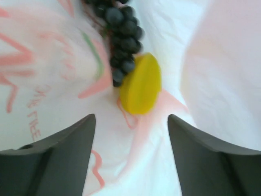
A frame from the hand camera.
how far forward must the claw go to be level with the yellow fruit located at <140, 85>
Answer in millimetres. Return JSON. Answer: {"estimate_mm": 77}
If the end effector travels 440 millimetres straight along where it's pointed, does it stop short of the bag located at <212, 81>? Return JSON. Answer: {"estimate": false}
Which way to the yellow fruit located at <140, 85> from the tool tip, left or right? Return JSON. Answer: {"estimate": "right"}
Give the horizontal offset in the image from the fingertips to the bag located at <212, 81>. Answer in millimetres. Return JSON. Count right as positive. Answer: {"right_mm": 222}
